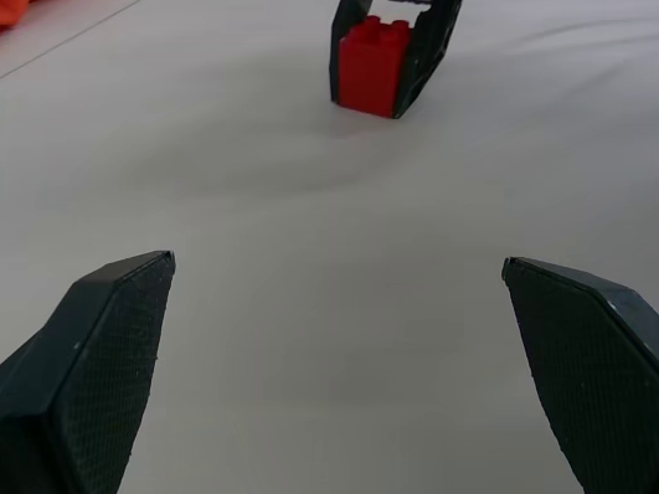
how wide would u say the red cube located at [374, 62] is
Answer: My estimate is 3.3 cm.
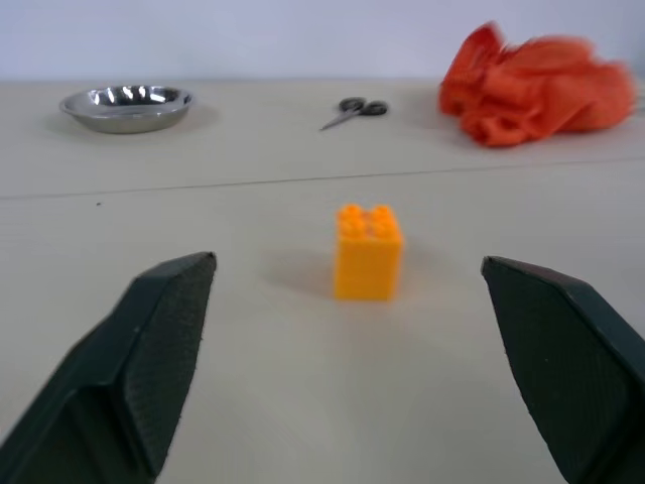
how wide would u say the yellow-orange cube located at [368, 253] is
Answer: My estimate is 3.3 cm.
